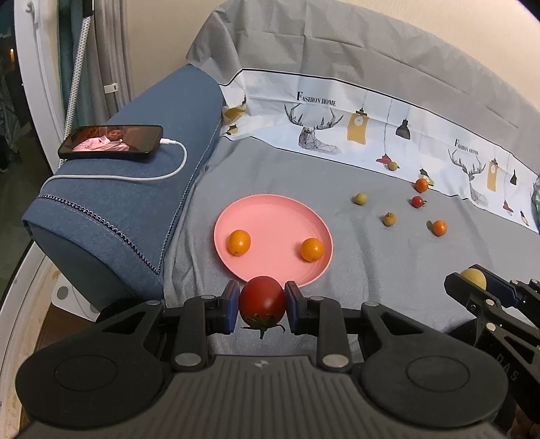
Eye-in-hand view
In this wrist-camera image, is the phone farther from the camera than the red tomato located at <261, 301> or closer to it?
farther
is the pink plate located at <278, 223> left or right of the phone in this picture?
right
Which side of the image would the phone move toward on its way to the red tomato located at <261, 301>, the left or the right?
right
